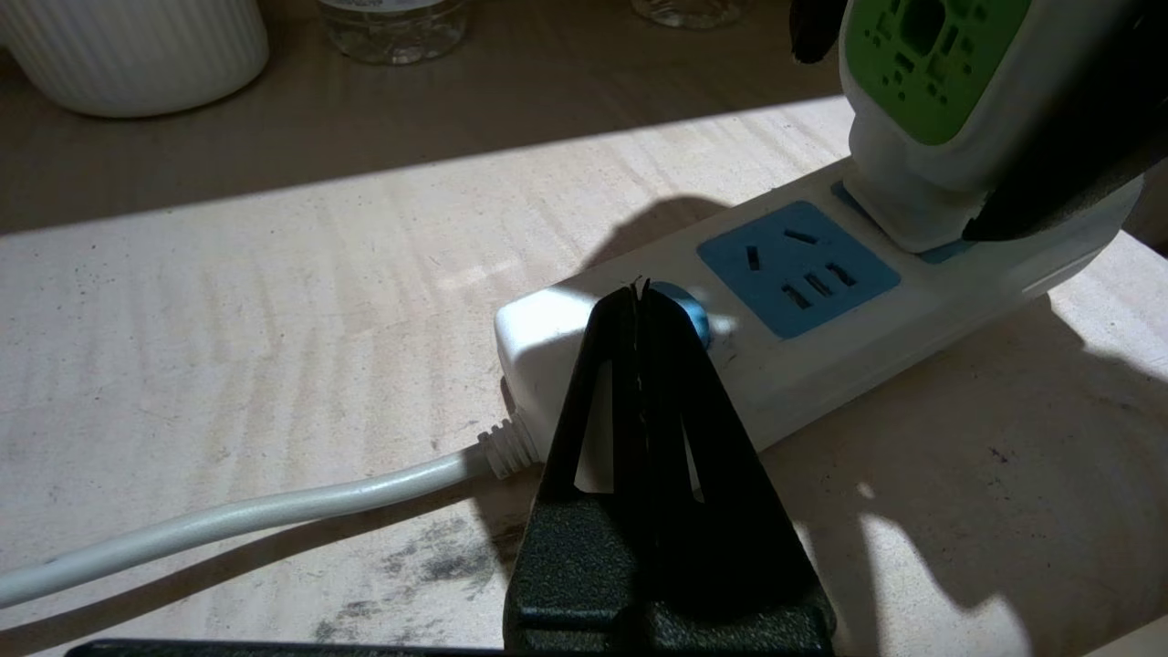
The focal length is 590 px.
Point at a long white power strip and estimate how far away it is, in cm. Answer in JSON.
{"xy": [797, 375], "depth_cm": 11.6}
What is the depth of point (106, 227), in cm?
17.8
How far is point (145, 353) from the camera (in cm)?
15.3
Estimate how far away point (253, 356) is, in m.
0.154
